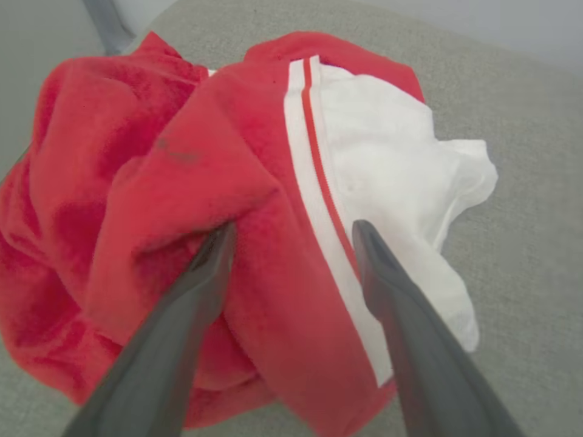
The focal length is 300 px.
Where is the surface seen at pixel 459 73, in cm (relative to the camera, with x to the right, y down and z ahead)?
(13.2, -11.5, 22.4)

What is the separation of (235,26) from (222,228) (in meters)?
0.221

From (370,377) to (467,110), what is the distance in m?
0.193

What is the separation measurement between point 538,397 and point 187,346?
165mm

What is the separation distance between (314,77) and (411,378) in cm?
14.3

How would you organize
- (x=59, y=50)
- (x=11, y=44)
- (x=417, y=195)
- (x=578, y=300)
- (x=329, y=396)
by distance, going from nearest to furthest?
(x=329, y=396) → (x=417, y=195) → (x=578, y=300) → (x=11, y=44) → (x=59, y=50)

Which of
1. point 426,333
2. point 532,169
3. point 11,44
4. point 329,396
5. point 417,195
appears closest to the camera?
point 426,333

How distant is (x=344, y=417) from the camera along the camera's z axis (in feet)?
0.348

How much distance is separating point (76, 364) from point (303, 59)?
17.9cm

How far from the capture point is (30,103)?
484mm

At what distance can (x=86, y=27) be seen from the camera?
52.4 cm

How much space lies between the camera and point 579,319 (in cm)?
14.7

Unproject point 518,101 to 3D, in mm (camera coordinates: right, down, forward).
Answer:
(173, -90, 214)

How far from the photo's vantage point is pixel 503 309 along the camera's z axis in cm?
14.8

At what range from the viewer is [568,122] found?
207 mm

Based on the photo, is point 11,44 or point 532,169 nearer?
point 532,169

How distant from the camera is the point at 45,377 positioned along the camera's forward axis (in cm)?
11.6

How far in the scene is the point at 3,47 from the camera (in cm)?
41.1

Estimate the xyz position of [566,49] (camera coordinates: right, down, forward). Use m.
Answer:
(0.336, -0.207, 0.328)

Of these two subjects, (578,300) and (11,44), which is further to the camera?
(11,44)

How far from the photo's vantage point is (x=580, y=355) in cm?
14.0

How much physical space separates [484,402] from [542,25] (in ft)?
1.532

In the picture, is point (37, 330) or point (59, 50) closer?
point (37, 330)
